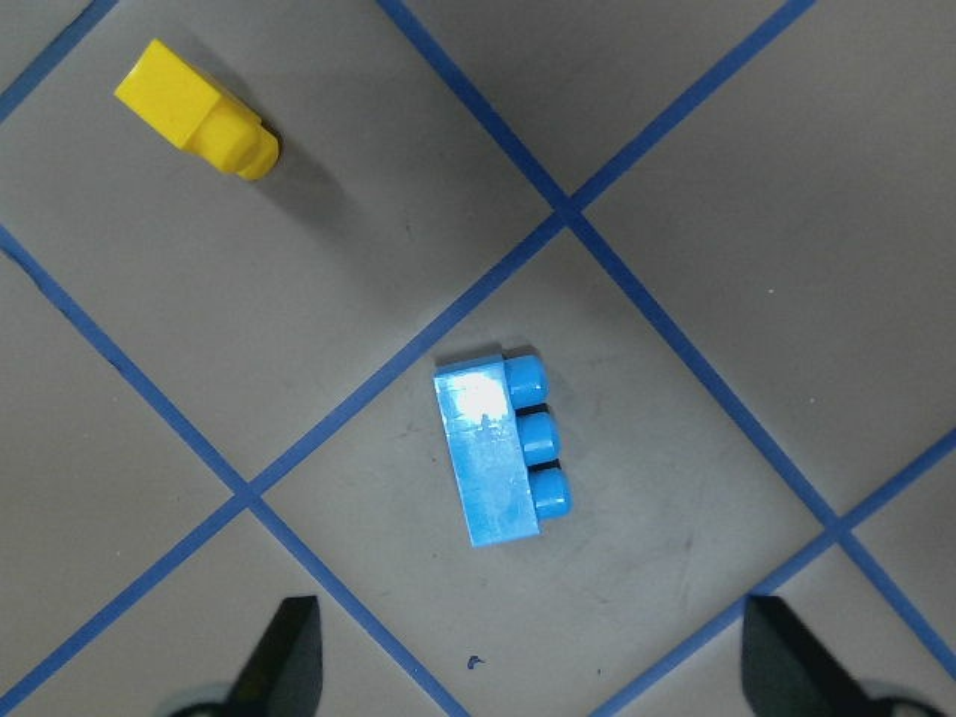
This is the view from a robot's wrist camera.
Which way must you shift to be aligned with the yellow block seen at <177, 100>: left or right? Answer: Left.
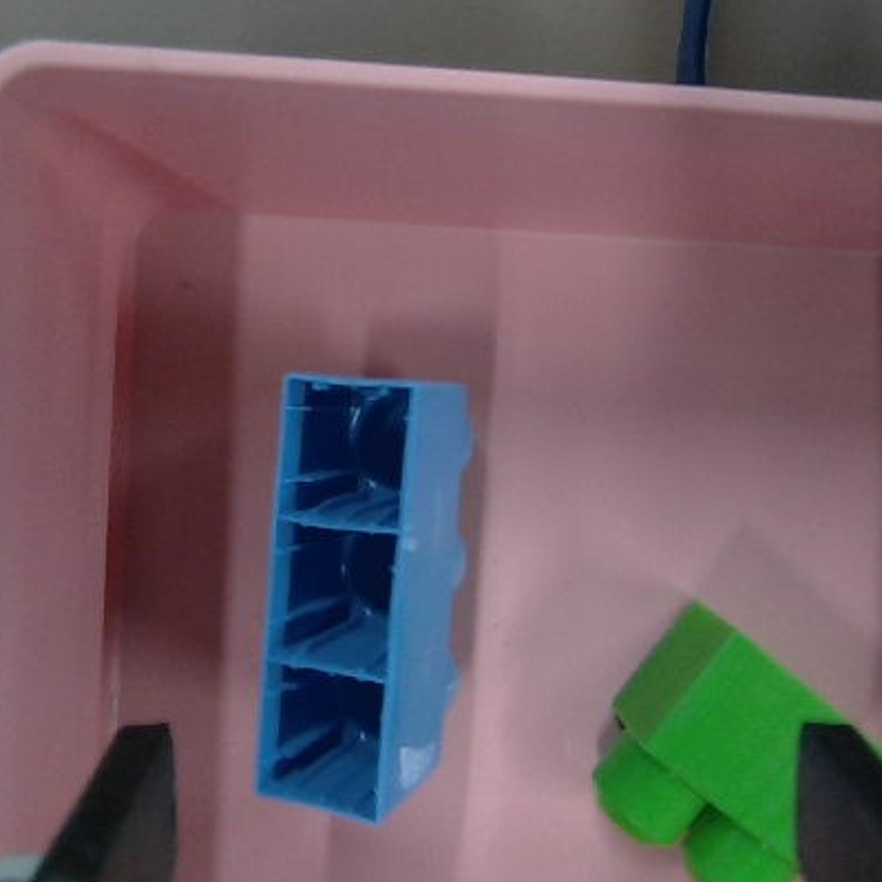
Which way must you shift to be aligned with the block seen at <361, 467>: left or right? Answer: Left.
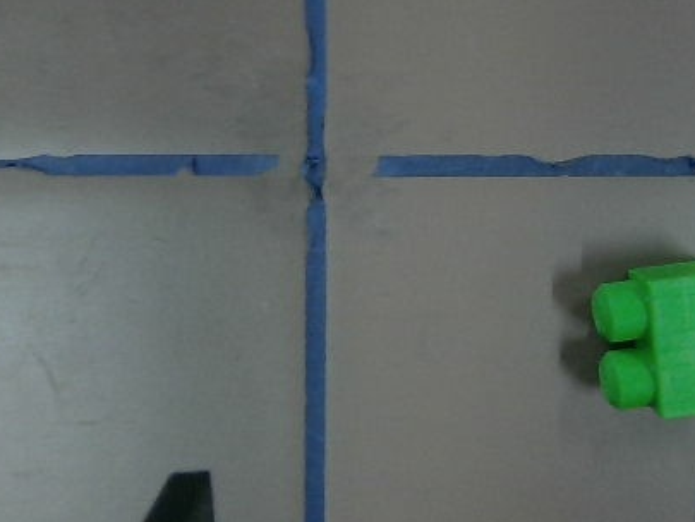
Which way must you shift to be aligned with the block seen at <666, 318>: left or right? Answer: Right.
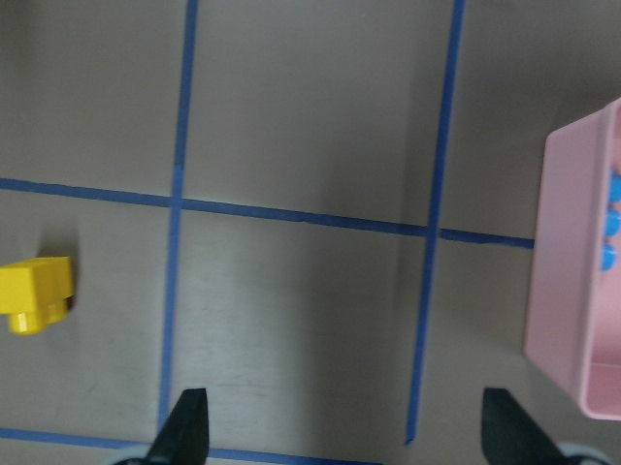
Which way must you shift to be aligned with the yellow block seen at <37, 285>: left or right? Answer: Left.
